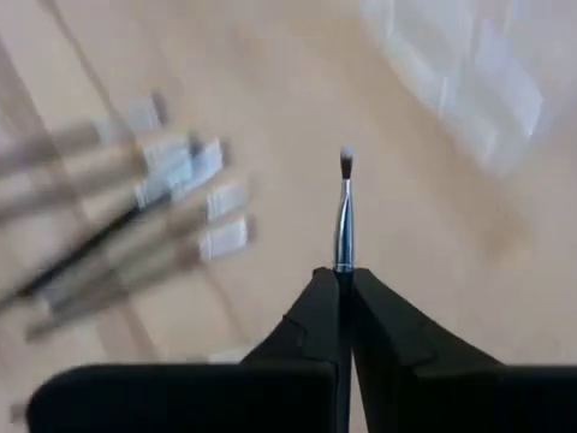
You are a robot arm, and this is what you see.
**Which of the spot at pixel 55,242 and the spot at pixel 236,76 is the camera farther from?**
the spot at pixel 236,76

**Tell me which of the spot at pixel 228,182 and the spot at pixel 542,53 is more distant from the lens.**
the spot at pixel 542,53

**Give the depth of the spot at pixel 316,345 relative to the camera. A rough figure will do. Spell it out.**
six centimetres

**How far is the spot at pixel 106,161 to the spot at pixel 228,182? A rough figure will do. Spell it out.**
nine centimetres

**camera to the spot at pixel 106,161 distance pls
A rough figure will do. Spell it out.**
twenty-seven centimetres

**Now find how far the spot at pixel 316,345 is from the spot at pixel 236,76. A rough figure will do. Spell it out.**
twenty-seven centimetres

**Along the viewing direction, how far away is the spot at pixel 281,57? A rough figure will do. Spell it out.**
thirty centimetres

